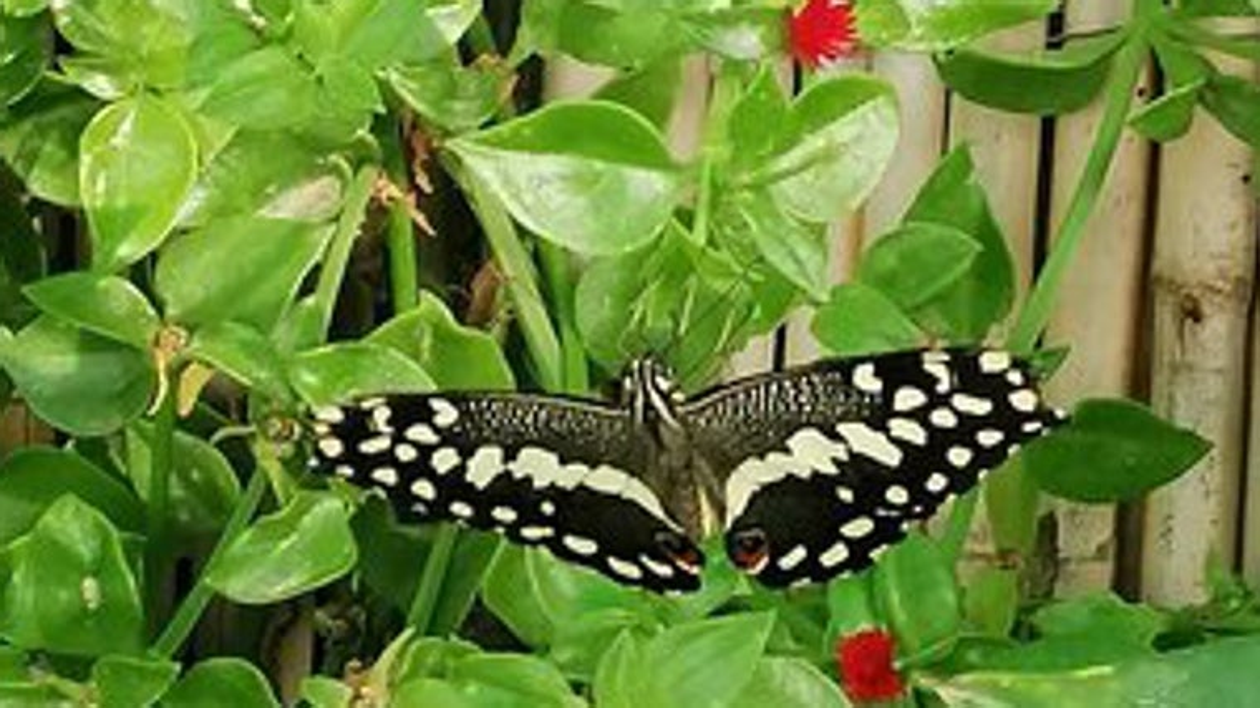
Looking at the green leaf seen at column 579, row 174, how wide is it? 2cm
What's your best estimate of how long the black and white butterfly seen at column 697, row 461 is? 9cm, roughly.
